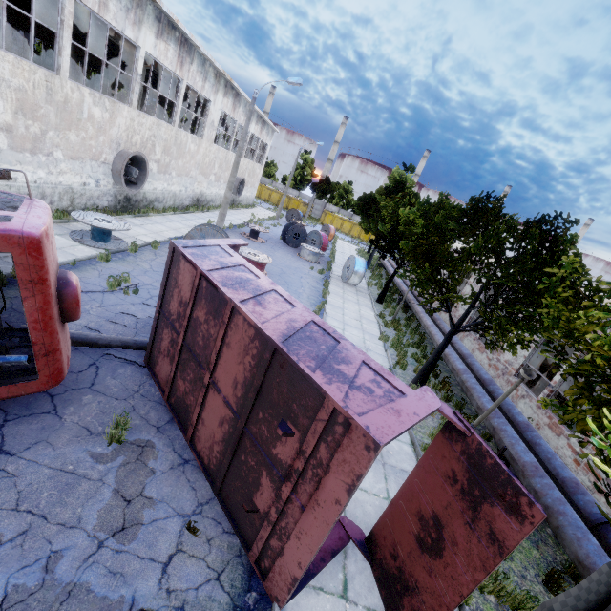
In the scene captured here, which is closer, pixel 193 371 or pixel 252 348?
pixel 252 348

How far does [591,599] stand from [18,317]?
11.5m

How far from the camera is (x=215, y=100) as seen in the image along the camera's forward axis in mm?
22469

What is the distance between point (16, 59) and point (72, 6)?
3.02 m

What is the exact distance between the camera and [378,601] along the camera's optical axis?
15.2 ft

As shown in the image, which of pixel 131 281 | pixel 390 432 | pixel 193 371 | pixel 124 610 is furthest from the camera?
pixel 131 281

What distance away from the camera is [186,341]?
19.3 ft

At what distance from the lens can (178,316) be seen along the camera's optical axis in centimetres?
612

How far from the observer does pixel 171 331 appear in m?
6.34

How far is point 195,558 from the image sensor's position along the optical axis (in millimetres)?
4277

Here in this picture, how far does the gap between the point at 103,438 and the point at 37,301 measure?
2560 mm

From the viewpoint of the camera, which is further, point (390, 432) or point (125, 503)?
point (125, 503)

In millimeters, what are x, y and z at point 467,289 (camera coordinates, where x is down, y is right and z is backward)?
(-1034, 10627, -20062)

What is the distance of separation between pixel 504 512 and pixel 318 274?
61.7 ft

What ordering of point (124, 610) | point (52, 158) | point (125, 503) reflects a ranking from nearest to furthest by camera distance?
point (124, 610)
point (125, 503)
point (52, 158)

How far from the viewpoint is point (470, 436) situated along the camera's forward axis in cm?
392

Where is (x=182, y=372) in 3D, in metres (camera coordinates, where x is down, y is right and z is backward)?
(1.32, -2.40, -5.98)

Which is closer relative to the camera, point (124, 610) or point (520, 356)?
point (124, 610)

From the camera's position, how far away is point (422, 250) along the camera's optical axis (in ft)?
29.7

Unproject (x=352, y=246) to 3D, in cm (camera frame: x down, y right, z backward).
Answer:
(-837, 674, -4356)

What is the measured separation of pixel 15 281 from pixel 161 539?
322 inches

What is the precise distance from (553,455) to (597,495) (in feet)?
7.64

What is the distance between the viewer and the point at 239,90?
2447cm
